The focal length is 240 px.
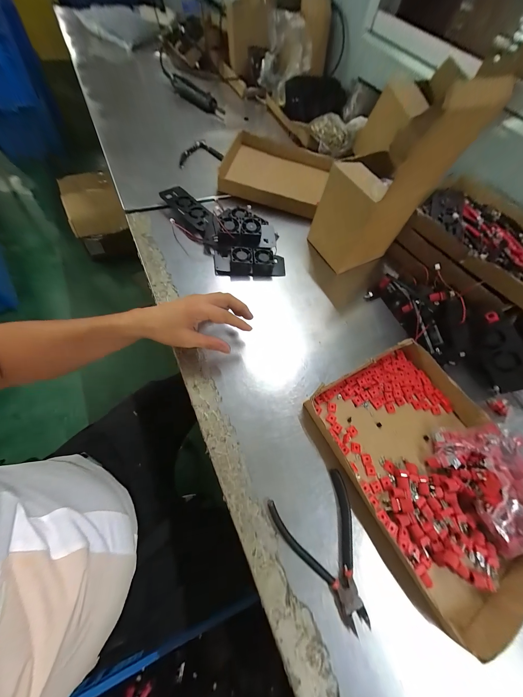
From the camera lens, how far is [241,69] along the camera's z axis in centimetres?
90.0

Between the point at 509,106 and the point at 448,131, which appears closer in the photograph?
the point at 448,131

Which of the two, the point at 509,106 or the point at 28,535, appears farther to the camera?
the point at 509,106

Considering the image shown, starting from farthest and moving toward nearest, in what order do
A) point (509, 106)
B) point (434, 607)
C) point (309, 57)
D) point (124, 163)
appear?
1. point (309, 57)
2. point (124, 163)
3. point (509, 106)
4. point (434, 607)

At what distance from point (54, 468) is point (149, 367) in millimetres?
729

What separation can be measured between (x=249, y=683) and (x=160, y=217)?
112.4 centimetres

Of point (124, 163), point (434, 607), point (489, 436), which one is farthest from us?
point (124, 163)

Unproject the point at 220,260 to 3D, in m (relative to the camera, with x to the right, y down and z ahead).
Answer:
(-0.080, -0.173, 0.464)

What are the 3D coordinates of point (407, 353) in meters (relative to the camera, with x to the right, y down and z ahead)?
(0.263, 0.009, 0.427)

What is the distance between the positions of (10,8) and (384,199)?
235.7 centimetres

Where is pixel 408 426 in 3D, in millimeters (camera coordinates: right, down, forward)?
(227, 120, 365)

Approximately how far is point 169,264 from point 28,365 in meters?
0.278

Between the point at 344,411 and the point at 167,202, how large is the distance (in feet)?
1.787

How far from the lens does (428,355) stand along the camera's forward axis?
407mm

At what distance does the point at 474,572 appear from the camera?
0.930 ft

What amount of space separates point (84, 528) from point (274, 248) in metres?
0.530

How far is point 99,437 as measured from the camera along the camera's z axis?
494 millimetres

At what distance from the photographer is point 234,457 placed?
1.036ft

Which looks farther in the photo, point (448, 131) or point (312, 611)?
point (448, 131)

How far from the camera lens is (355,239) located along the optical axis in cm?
45.3

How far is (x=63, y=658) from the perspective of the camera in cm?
23.4

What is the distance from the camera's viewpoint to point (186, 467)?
54.7 cm

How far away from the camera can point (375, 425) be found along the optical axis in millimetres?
358
